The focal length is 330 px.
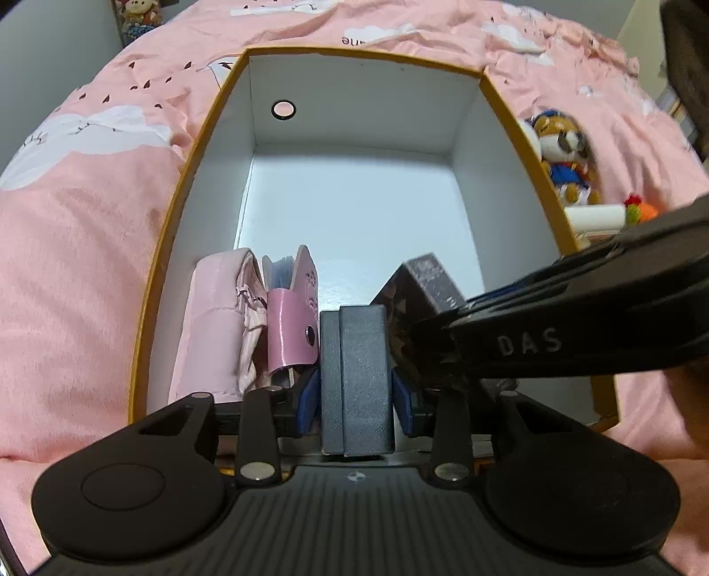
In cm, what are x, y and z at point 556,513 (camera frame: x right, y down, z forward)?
(3.7, 3.9, 4.2)

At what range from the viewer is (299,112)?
0.281 metres

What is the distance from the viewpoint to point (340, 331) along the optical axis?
5.92 inches

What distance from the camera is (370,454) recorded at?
0.123 meters

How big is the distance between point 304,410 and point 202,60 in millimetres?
506

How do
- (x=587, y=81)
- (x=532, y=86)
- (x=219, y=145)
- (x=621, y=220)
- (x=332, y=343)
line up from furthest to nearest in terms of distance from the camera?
(x=587, y=81) > (x=532, y=86) > (x=621, y=220) > (x=219, y=145) > (x=332, y=343)

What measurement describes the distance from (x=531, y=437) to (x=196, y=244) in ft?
0.577

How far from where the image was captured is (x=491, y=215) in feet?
0.869

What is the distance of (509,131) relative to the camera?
22.2 centimetres

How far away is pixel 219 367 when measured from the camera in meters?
0.135

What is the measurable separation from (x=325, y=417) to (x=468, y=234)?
23.6 cm

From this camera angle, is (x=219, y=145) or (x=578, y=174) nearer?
(x=219, y=145)

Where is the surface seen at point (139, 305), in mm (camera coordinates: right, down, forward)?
(-128, 5, 166)

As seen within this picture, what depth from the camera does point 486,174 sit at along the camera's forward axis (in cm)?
26.8

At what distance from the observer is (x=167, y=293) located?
0.131 metres

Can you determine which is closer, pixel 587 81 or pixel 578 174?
pixel 578 174

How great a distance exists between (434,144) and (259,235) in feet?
0.683

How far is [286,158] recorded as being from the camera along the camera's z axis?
0.307 metres

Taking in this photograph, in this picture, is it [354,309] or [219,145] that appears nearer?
[354,309]

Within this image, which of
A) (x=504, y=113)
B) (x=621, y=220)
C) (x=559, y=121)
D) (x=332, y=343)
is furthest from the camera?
(x=559, y=121)

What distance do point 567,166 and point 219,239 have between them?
349 millimetres

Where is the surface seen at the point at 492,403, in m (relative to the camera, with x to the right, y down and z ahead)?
(0.042, 0.033, 0.091)

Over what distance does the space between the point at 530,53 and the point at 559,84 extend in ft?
0.386
